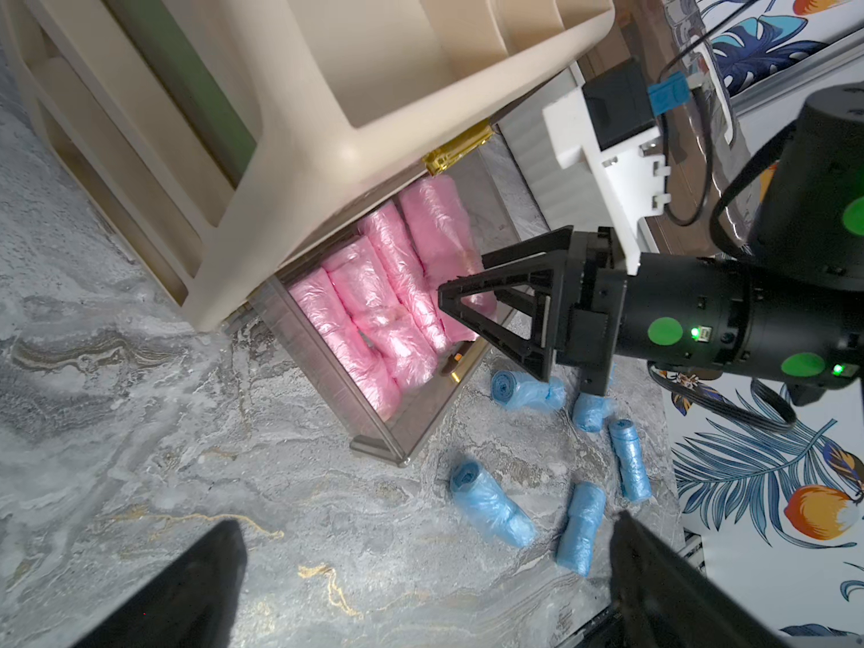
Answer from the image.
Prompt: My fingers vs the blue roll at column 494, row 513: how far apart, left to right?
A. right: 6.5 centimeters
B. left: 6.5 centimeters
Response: A.

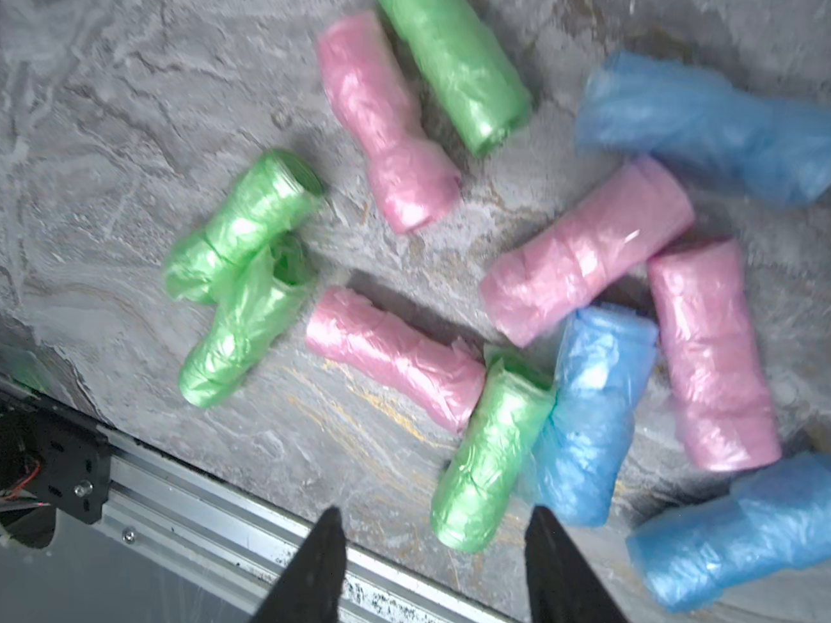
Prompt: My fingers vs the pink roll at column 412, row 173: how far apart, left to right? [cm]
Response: left: 1.5 centimeters

